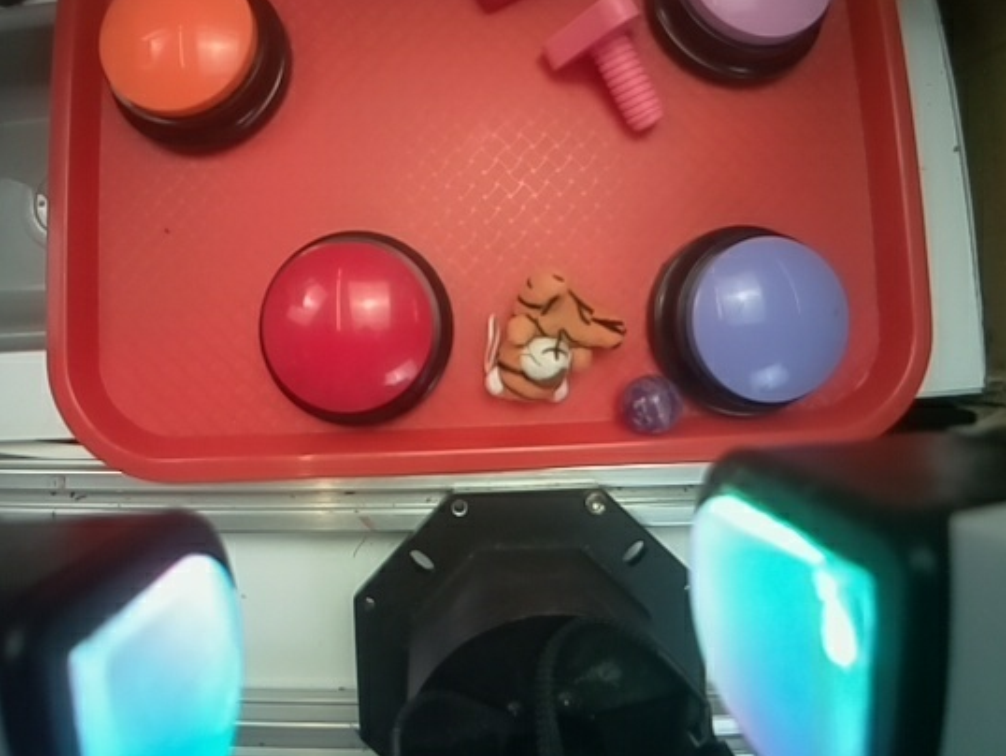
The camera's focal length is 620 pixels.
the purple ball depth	0.263 m
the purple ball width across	0.025 m
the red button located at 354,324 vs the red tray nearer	the red button
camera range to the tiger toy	0.255 m
